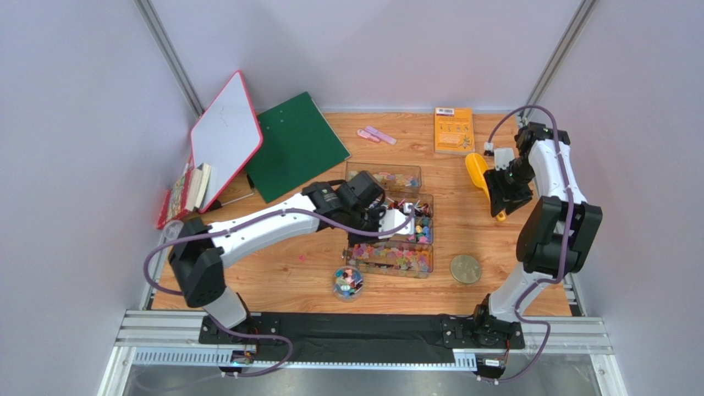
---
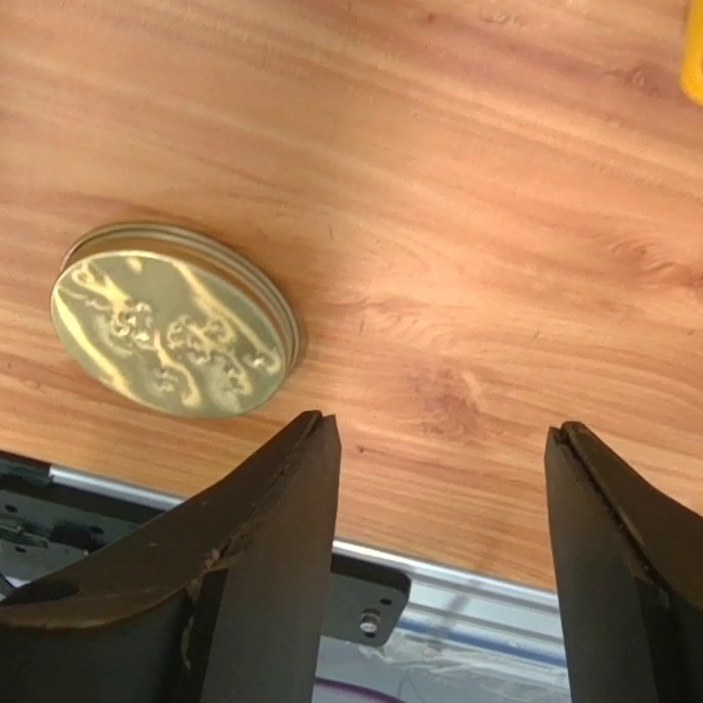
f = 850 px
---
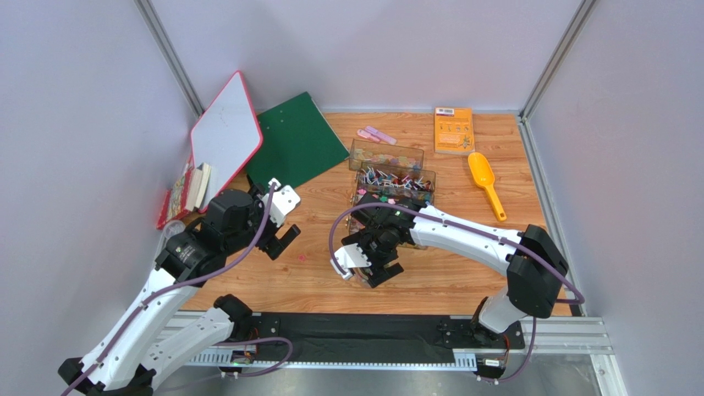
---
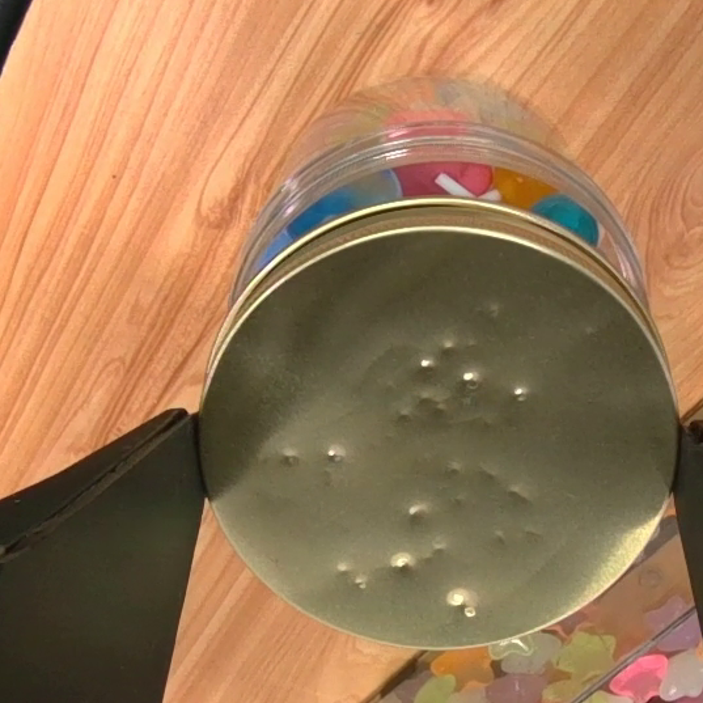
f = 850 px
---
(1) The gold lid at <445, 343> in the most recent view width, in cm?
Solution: About 7.7 cm across.
